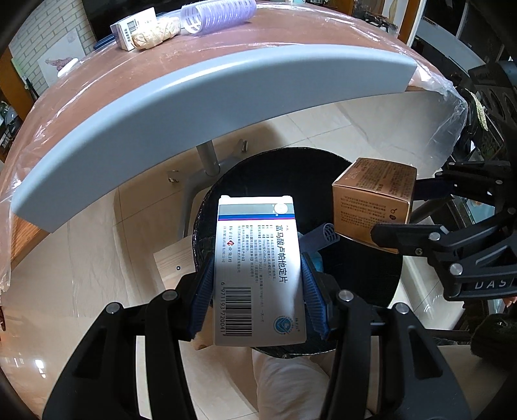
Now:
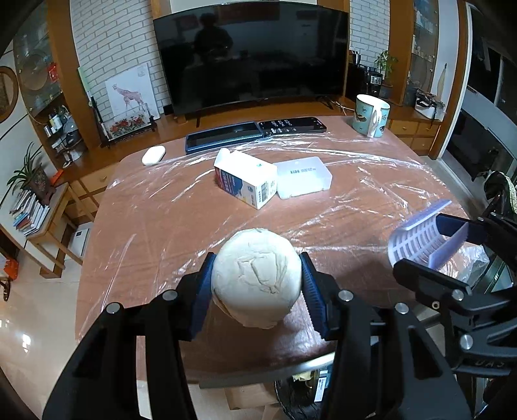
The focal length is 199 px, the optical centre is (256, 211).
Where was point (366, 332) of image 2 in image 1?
on the gripper
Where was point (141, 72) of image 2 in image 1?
[71, 37]
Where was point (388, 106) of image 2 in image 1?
out of view
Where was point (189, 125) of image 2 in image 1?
hidden
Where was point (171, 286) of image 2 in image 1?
[45, 128]
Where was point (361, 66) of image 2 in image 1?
out of view
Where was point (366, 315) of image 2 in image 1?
on the gripper
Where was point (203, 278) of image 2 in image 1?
on the gripper
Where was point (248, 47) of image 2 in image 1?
out of view
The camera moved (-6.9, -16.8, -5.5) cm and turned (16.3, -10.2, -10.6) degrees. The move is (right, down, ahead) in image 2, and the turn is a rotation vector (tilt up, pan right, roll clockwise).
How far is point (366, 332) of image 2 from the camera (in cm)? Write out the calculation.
Same point in image 1: it moves with the camera, so can't triangulate
Estimated depth ≈ 5.2 cm
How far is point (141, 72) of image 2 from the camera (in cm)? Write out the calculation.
Same point in image 1: (71, 37)
Lens distortion: too large to triangulate
Estimated depth ≈ 106.8 cm
